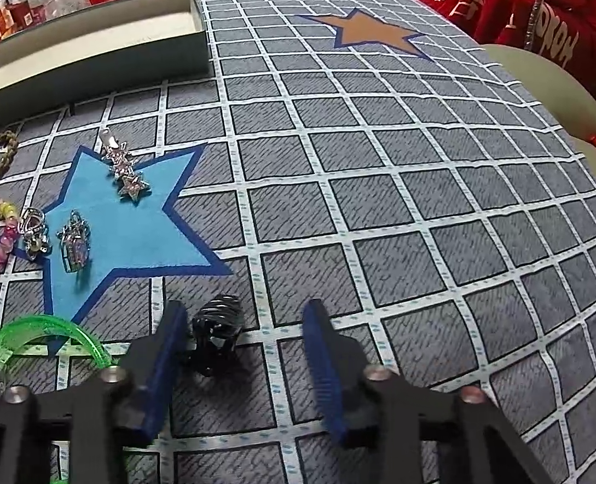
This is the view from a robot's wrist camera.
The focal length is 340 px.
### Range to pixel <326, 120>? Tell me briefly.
In camera coordinates, pixel <326, 120> has a depth of 20.7cm.

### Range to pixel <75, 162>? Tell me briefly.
In camera coordinates, pixel <75, 162> has a depth of 17.1cm.

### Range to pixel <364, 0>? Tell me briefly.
In camera coordinates, pixel <364, 0> has a depth of 40.6cm.

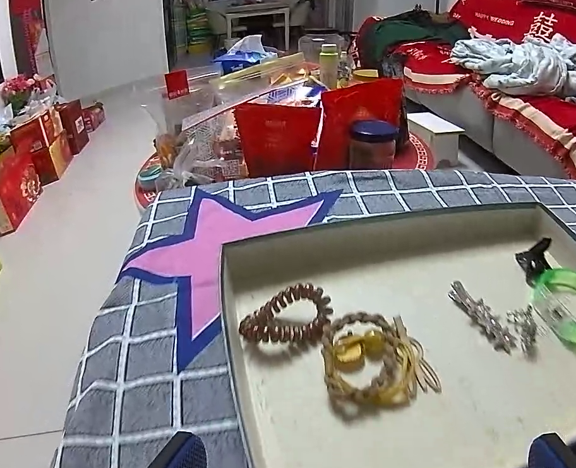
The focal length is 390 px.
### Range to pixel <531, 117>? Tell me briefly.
In camera coordinates, pixel <531, 117> has a depth of 118.0cm.

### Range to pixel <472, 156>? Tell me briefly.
In camera coordinates, pixel <472, 156> has a depth of 176.0cm.

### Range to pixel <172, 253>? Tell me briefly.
In camera coordinates, pixel <172, 253> has a depth of 34.2cm.

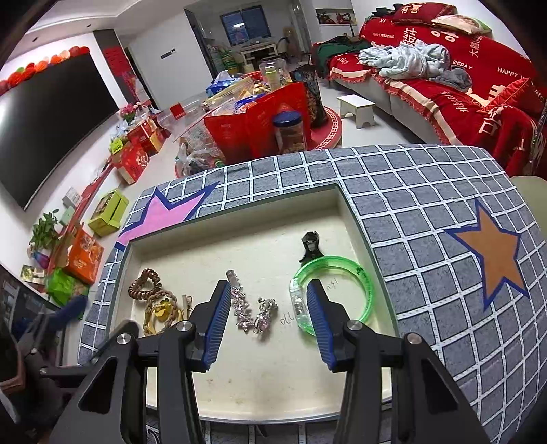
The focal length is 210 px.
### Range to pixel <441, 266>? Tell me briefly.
In camera coordinates, pixel <441, 266> has a depth of 15.9cm.

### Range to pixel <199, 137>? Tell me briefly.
In camera coordinates, pixel <199, 137> has a depth of 65.9cm.

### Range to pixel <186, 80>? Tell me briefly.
In camera coordinates, pixel <186, 80> has a depth of 322.4cm.

